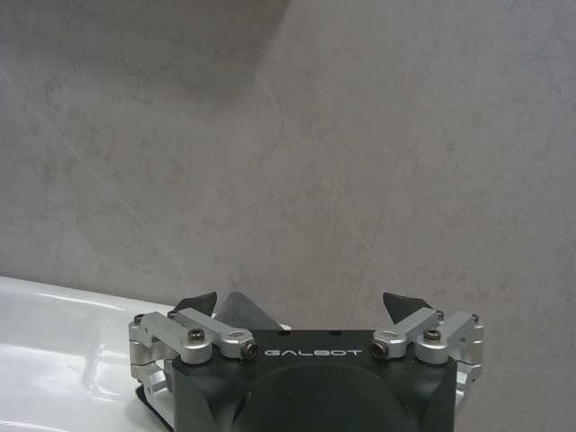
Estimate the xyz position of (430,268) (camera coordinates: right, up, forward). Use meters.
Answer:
(0.192, -0.066, 0.456)

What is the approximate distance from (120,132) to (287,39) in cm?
20.2

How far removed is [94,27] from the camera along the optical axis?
0.343 metres

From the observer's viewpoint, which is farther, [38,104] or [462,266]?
[462,266]

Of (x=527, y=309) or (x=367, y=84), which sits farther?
(x=527, y=309)

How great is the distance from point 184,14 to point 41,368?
0.401 m

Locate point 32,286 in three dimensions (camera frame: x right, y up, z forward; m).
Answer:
(-0.281, -0.077, 0.391)

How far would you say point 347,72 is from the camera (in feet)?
1.249

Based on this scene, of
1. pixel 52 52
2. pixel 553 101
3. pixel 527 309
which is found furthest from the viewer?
pixel 527 309

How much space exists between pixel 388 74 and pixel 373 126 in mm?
58

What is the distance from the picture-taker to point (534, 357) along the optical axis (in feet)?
1.660

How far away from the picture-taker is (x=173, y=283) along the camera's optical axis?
426 mm

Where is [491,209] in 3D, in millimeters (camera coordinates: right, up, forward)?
(264, 11, 441)

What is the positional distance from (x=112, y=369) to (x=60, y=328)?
7.6 cm

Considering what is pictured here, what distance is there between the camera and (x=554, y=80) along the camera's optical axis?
40.3 cm

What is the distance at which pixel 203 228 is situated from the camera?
1.347 feet

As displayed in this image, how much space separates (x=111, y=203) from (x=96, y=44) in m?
0.163

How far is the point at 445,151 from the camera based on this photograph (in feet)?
1.365

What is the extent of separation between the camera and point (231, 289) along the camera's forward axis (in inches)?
17.18

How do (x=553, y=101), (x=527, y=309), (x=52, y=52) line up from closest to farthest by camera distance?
(x=52, y=52), (x=553, y=101), (x=527, y=309)

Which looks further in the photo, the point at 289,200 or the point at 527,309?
the point at 527,309

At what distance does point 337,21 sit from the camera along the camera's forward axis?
0.366 m

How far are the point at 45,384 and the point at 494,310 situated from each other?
1.815ft
